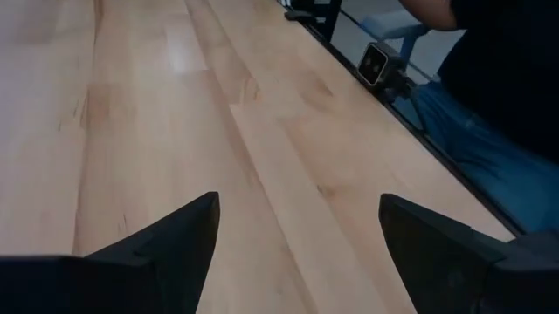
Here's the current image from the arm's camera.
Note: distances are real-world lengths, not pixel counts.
- Tell me the distance between point column 396, row 161 and point column 257, row 101. Reply in plain English.
- My estimate is 0.169 meters.
- In this image, is the seated person at column 489, row 114 over 0.3 meters away from the camera? Write 1 for yes and 0 for no.
- 1
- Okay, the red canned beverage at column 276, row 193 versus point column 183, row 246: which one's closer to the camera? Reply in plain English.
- No red canned beverage in view, so I can't say.
